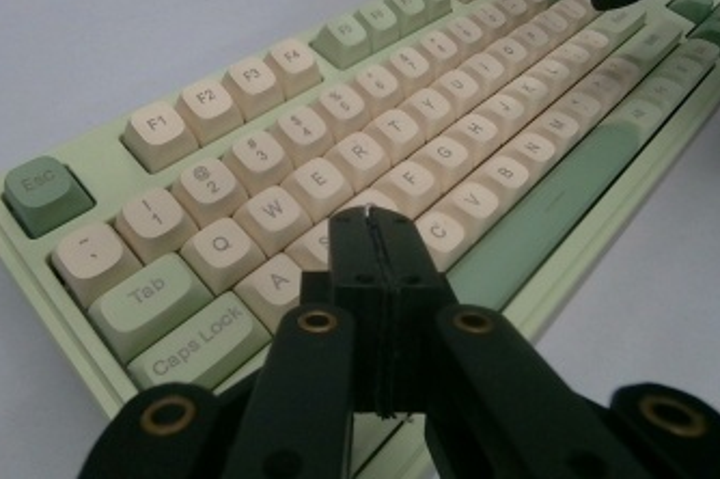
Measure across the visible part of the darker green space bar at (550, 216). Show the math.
Physical span: about 1.7 cm
Edge pixels: (528, 194), (566, 232)
Span in the image = sqrt((566 - 528)^2 + (232 - 194)^2) = 54 px
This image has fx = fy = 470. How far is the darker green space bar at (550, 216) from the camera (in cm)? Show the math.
Distance from the camera = focal length * physical span / span in the image = 470 * 1.7 / 54 = 14.8 cm
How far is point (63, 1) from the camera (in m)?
0.24
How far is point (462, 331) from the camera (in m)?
0.07
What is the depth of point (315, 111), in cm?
16.3
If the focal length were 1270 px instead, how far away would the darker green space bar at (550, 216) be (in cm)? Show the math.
Distance from the camera = focal length * physical span / span in the image = 1270 * 1.7 / 54 = 40.0 cm
